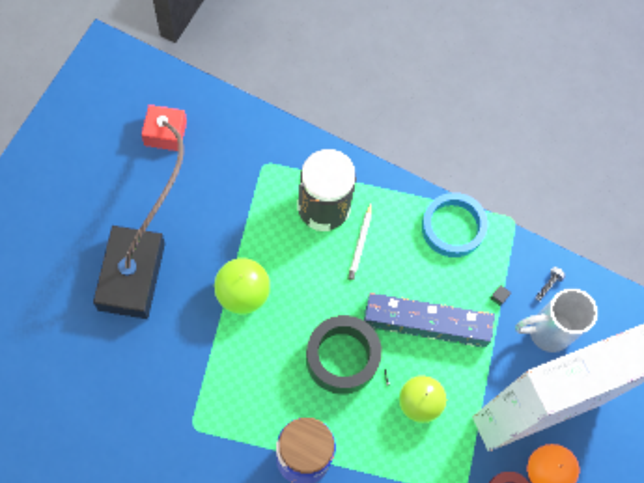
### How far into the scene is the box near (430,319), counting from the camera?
1.35 metres.

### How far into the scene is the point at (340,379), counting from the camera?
1.31 metres.

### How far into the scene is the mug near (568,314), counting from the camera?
1.39 metres.

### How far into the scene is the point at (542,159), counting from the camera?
2.52 metres.

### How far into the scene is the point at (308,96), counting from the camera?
2.55 metres.

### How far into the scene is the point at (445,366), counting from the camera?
1.37 metres.

